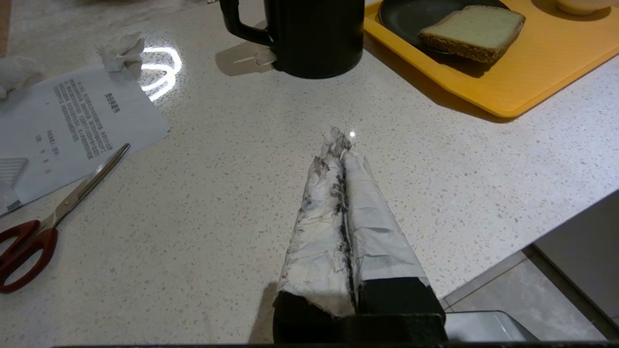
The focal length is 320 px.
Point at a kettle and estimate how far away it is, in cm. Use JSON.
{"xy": [315, 36], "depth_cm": 40.3}
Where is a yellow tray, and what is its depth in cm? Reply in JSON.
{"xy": [532, 72], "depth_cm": 43.3}
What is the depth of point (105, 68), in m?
0.502
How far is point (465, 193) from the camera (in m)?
0.325
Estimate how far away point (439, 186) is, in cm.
33.2
